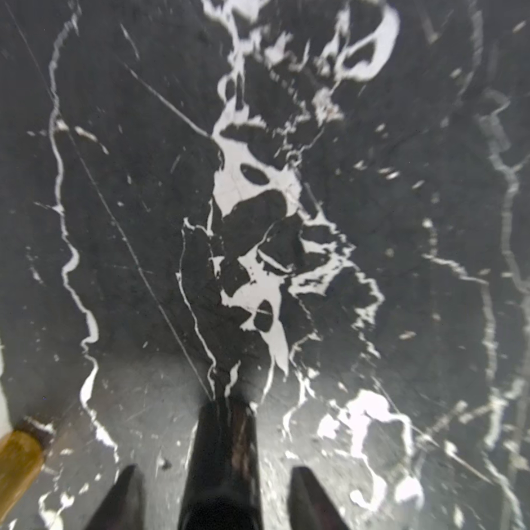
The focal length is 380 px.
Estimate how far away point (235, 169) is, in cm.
11.9
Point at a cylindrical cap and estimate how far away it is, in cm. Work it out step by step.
Position in the image: (221, 490)
Endpoints: (184, 486), (259, 482)
Size in pixels = √((259 − 184)² + (486 − 482)²) = 75 px
Actual size ≈ 1.9 cm
Distance from the camera = focal length × actual size / size in pixels = 380 × 1.9 / 75 = 9.6 cm
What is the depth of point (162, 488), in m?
0.134
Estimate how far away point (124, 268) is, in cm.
12.5
